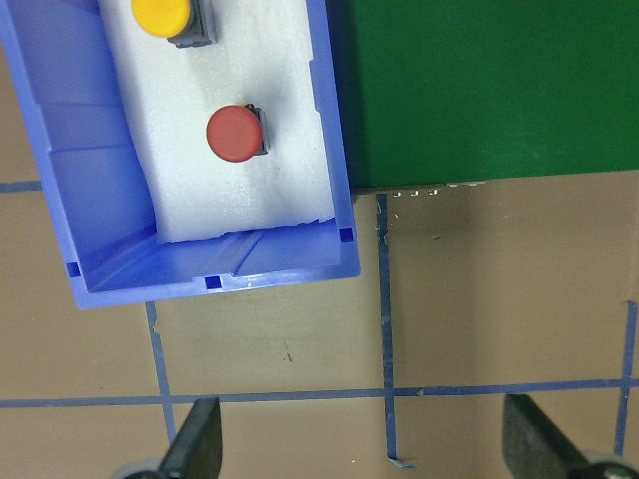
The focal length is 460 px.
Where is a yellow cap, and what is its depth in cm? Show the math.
Location: (161, 17)
Endpoints: (135, 18), (189, 18)
Size in pixels = 189 - 135 = 54 px
Actual size: about 3.5 cm
Distance from the camera = focal length * actual size / size in pixels = 460 * 3.5 / 54 = 29.8 cm
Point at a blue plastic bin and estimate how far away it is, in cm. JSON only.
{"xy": [54, 40], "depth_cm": 31.6}
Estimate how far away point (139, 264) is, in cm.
37.2
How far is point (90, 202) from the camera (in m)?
0.333
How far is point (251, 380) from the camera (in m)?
0.486
